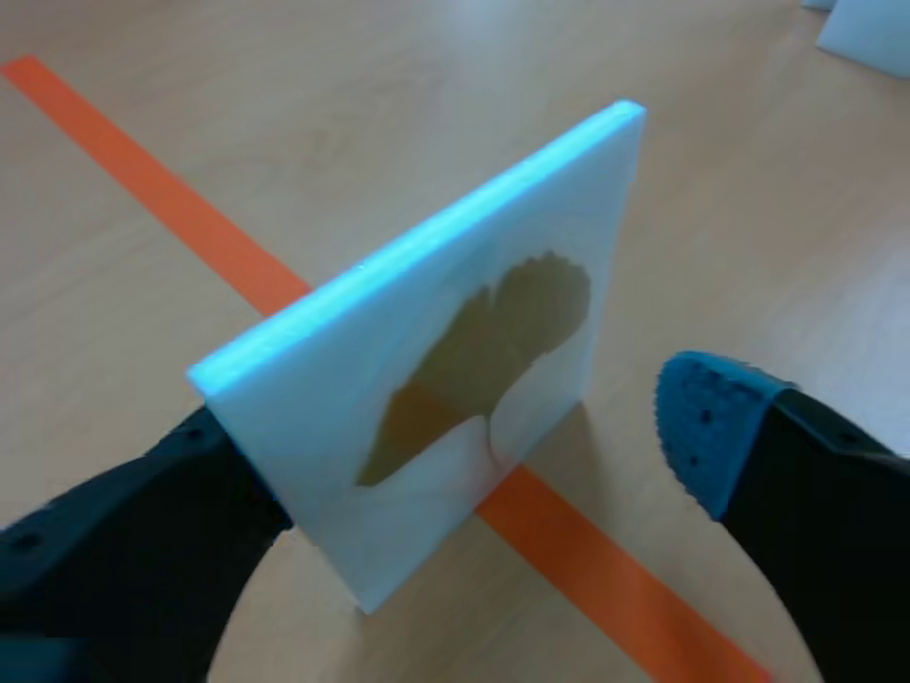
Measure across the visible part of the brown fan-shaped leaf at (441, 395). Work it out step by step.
True span ≈ 5.9 cm
Opposite edges: (360, 477), (573, 263)
Span in pixels = √((573 - 360)² + (477 - 263)²) = 302 px
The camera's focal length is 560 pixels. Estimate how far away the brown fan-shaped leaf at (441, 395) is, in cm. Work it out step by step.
Distance from the camera = focal length · true span / span in pixels = 560 · 5.9 / 302 = 10.9 cm
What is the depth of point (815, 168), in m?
0.230
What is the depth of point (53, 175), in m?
0.253
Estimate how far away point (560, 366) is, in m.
0.142
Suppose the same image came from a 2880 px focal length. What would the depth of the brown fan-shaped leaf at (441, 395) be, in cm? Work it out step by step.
Distance from the camera = focal length · true span / span in pixels = 2880 · 5.9 / 302 = 56.3 cm
